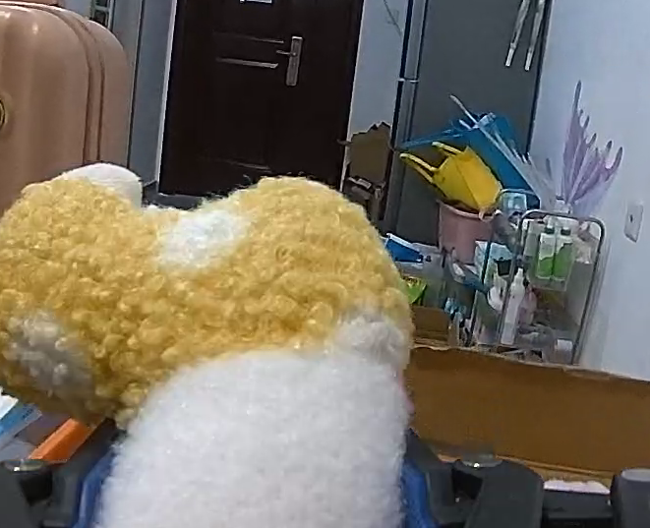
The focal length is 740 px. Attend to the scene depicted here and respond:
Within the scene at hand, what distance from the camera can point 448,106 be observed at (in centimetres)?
287.1

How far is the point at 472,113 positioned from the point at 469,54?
23.6cm

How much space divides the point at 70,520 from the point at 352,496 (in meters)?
0.04

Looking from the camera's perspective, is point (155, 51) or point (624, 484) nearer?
point (624, 484)

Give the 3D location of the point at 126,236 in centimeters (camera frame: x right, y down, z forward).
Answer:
(-3.9, -0.5, 14.2)

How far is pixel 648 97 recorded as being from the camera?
1720mm

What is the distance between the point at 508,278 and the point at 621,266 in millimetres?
351

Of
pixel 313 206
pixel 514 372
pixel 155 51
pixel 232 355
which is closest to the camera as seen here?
pixel 232 355

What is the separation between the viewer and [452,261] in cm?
263.3

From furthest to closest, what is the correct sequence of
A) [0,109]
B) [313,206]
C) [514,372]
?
[514,372]
[0,109]
[313,206]

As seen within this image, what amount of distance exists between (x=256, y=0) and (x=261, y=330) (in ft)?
15.07

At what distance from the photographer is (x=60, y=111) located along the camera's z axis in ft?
1.22

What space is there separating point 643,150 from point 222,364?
5.974 ft

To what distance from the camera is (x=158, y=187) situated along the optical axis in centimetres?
474.6

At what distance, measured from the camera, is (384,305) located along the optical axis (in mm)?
138

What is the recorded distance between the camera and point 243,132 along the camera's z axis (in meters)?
4.61

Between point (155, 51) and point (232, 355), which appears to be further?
point (155, 51)

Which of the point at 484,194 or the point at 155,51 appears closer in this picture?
the point at 484,194

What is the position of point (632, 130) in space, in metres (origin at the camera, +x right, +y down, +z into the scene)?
(0.815, -0.345, 1.799)

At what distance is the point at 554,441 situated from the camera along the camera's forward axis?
433 mm

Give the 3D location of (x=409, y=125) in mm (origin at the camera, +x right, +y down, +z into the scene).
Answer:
(343, -552, 2906)

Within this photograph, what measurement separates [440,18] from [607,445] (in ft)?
8.56

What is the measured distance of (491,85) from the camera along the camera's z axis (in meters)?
2.85
